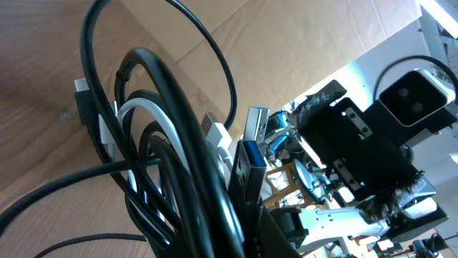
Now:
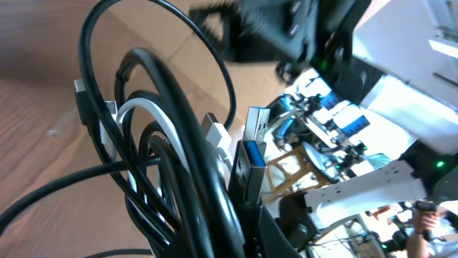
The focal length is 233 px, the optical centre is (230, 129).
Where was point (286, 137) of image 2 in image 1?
[278, 152]
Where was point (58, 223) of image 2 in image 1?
[62, 201]
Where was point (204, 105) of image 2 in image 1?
[205, 110]
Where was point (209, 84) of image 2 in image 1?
[212, 91]
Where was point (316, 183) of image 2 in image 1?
[302, 201]
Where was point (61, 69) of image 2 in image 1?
[78, 58]
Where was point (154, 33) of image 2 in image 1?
[166, 35]
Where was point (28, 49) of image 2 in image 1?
[51, 34]
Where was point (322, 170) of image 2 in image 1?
[310, 189]
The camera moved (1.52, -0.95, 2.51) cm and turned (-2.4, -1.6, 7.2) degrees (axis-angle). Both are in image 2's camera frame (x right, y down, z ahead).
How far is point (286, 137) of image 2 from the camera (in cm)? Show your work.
Match in image 1: (278, 152)
Lens distortion: small
Corrected for the turn = (278, 152) rotated by (2.4, 1.6, -7.2) degrees = (287, 136)
Parallax in x = 287 - 286 = 1 px, too small to triangulate
Depth ≈ 309.9 cm
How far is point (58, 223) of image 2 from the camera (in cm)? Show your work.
Match in image 1: (62, 201)
Lens distortion: small
Corrected for the turn = (62, 201) rotated by (2.4, 1.6, -7.2) degrees = (83, 209)
Parallax in x = 83 - 58 = 25 px
Pixels from centre = 83 - 230 = -147 px
Depth = (focal length × move right - pixels from centre × move ahead) / parallax = (233 × 1.52 - (-147) × 2.51) / 25 = (354.16 - (-368.97)) / 25 = 723.13 / 25 = 28.9 cm
